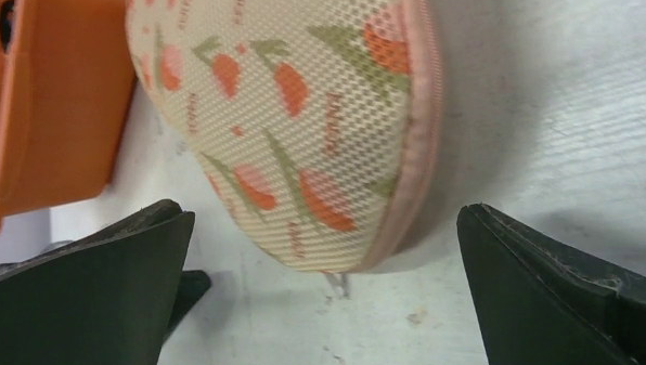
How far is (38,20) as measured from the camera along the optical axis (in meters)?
0.343

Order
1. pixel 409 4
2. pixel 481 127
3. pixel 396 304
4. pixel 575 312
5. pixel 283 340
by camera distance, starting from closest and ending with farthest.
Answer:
pixel 575 312 → pixel 409 4 → pixel 481 127 → pixel 396 304 → pixel 283 340

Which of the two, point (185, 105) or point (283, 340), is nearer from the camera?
point (185, 105)

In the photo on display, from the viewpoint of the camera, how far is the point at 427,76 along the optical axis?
142 mm

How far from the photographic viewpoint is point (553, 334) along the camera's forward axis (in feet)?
0.295

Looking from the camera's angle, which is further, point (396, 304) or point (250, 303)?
point (250, 303)

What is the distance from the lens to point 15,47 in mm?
336

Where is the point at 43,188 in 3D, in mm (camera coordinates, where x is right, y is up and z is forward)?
(-257, -6, 436)

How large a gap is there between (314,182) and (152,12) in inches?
6.47

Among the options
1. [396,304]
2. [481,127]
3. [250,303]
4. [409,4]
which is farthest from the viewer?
[250,303]

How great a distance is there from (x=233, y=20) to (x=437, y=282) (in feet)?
0.461

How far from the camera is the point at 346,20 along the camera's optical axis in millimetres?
152

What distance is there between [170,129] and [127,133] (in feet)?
0.335

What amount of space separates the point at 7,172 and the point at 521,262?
41.5cm

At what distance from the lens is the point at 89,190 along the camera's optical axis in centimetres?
48.5

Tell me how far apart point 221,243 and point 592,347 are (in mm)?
276

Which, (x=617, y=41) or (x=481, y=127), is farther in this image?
(x=481, y=127)

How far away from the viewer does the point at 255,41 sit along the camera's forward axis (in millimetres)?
190

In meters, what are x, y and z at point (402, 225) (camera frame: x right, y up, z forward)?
(0.029, -0.015, 0.171)

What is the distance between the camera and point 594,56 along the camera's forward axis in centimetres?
14.7

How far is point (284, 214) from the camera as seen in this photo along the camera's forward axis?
206mm

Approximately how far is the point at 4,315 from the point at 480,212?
0.364 feet

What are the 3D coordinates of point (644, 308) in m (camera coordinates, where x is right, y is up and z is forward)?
(0.045, -0.018, 0.065)
